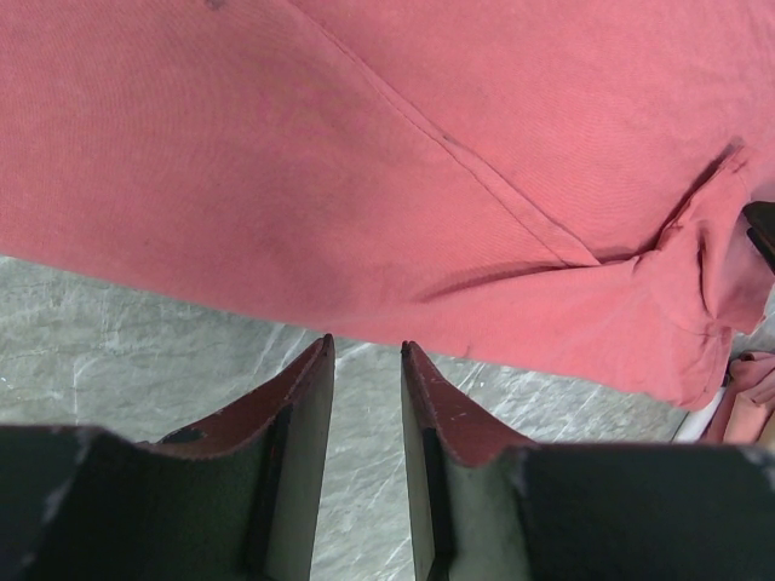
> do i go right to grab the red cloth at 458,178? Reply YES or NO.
YES
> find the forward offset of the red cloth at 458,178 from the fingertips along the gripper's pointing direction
Projected onto the approach axis, the distance from the fingertips to the red cloth at 458,178 comes to 107 mm.
